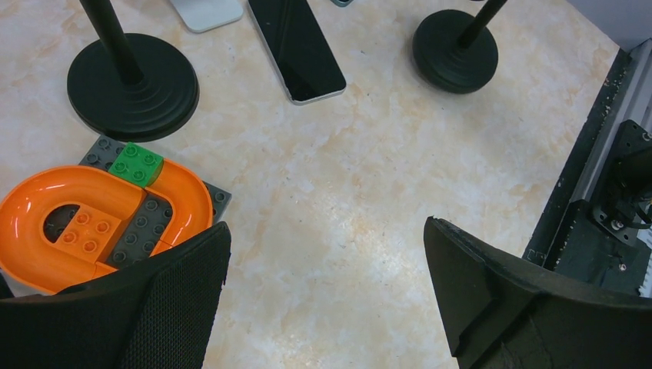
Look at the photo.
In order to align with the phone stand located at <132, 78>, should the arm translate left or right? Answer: left
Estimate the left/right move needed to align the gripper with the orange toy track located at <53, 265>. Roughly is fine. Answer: left 8 inches
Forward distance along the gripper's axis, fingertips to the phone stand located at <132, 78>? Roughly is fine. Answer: 7 inches
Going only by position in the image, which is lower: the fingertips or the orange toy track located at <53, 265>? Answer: the orange toy track located at <53, 265>
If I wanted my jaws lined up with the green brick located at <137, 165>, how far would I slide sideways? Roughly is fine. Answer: left 6 inches
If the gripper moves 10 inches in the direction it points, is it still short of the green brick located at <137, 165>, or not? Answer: nope
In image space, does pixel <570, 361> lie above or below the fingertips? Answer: below
